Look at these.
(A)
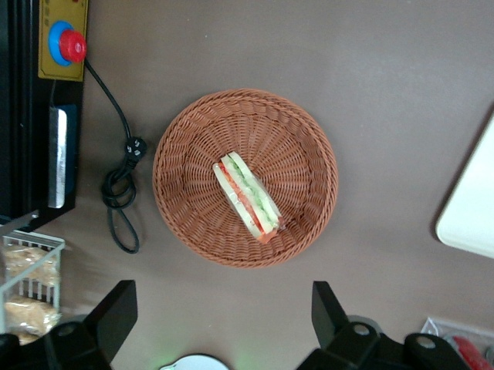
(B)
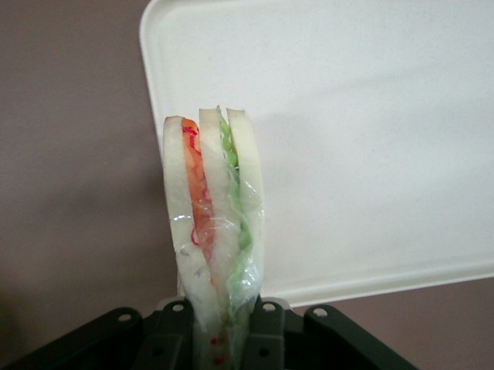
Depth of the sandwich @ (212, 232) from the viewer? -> approx. 5.3 inches
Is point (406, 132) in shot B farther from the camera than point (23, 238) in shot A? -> no
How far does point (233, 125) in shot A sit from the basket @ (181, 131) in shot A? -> approx. 3.3 inches
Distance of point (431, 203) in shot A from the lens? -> approx. 20.2 inches
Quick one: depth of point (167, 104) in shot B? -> approx. 9.4 inches
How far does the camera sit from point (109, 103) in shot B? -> approx. 9.4 inches
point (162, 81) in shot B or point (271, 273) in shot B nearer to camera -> point (162, 81) in shot B
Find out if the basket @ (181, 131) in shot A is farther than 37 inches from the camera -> no
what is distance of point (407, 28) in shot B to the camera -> approx. 9.4 inches
